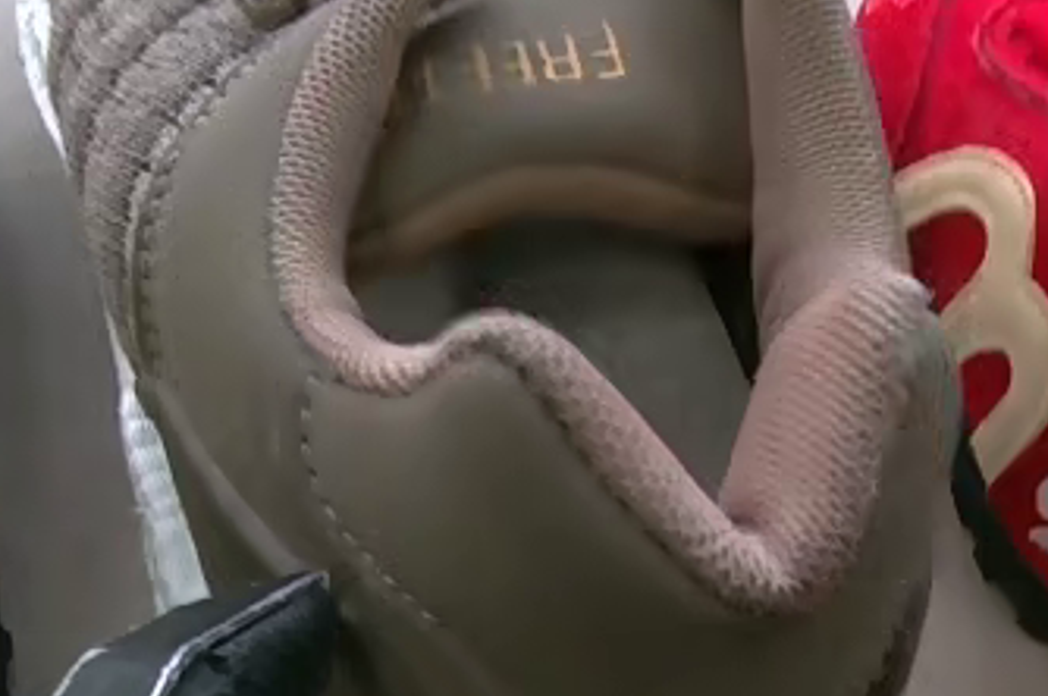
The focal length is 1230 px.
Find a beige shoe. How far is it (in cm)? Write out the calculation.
Pixel: (453, 70)
Edges: (172, 473), (919, 291)
Span in the image = √((919 − 172)² + (473 − 291)²) = 769 px
True span ≈ 6.2 cm
Depth = focal length × true span ÷ span in the image = 1230 × 6.2 ÷ 769 = 9.9 cm
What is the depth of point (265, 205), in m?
0.094
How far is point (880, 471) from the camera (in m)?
0.087
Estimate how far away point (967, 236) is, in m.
0.184
